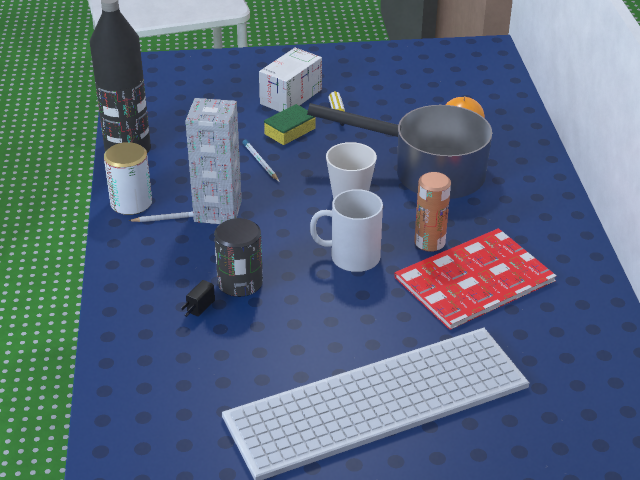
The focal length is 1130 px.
Query: What's the range from the camera to the pen @ <163, 217> in m? Format: JSON
Result: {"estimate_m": 1.98}
Query: What's the length of the vector from the spot at pixel <261, 85> to the can @ <128, 178> in m? Format: JSON
Result: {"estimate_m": 0.43}
Query: Which is further off, the keyboard @ <371, 403> or the spot at pixel <402, 194>? Format: JSON
Result: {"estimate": "spot at pixel <402, 194>"}
Query: I want to know how far the cup @ <350, 167> is from the camera. Answer in m. Format: JSON
Result: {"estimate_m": 2.05}
Query: What's the range from the camera to the can @ <128, 178> in m? Format: JSON
Result: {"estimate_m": 1.95}
